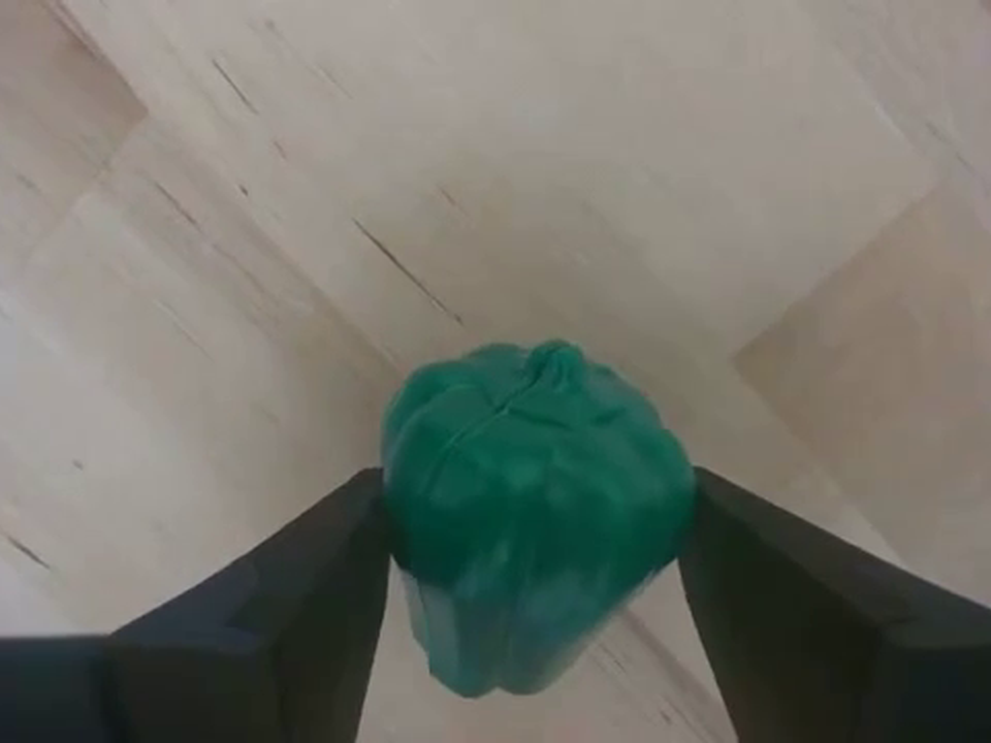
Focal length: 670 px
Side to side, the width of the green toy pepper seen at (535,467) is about 0.042 m.
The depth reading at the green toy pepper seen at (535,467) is 0.084 m.
